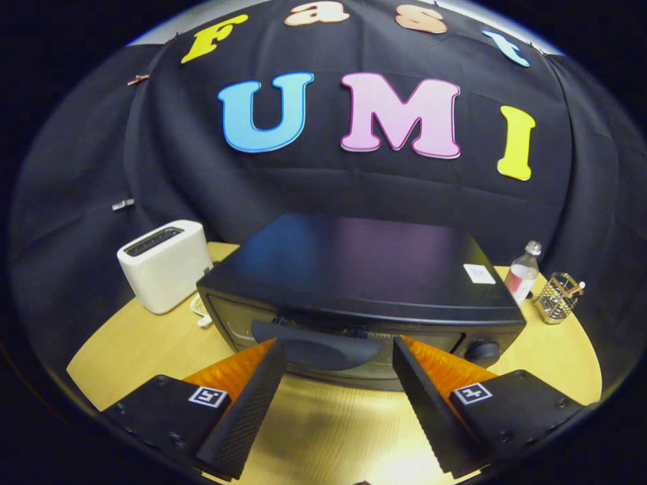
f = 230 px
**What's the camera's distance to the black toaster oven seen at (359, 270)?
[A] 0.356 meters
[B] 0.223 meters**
[B]

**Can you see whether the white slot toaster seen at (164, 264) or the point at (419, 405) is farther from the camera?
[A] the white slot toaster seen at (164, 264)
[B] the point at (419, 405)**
[A]

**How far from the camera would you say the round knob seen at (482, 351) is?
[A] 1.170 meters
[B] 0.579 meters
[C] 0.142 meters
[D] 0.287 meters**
[C]

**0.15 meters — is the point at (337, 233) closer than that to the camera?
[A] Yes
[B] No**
[B]

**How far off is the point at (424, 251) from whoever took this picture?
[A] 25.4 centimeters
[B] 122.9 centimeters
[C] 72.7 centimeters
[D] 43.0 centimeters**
[A]

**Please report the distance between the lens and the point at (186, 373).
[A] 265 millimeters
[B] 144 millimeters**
[A]

